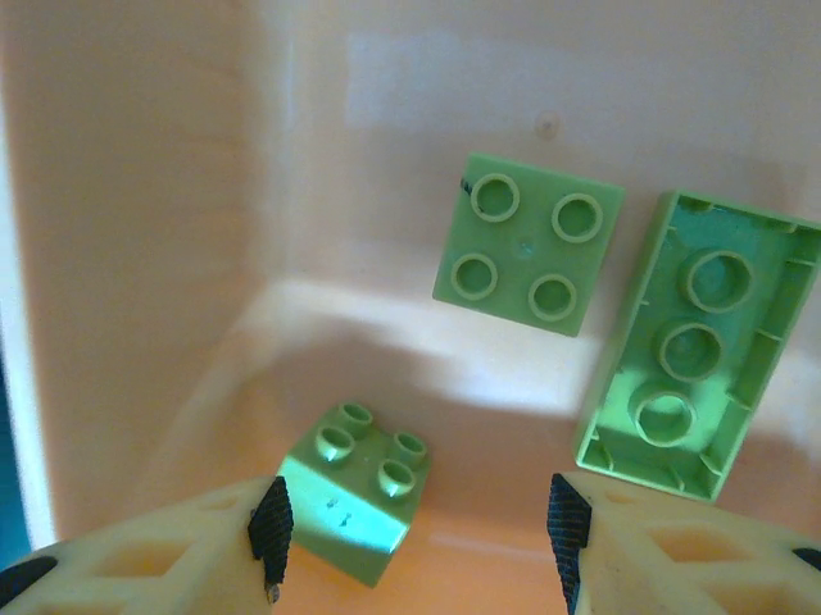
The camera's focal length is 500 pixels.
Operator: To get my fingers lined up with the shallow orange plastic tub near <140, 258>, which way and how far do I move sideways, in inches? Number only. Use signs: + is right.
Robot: -2
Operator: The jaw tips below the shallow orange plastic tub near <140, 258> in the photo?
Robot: yes
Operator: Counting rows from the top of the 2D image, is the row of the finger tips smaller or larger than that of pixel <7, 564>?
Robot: smaller
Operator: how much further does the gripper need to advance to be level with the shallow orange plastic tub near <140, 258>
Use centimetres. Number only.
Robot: 2
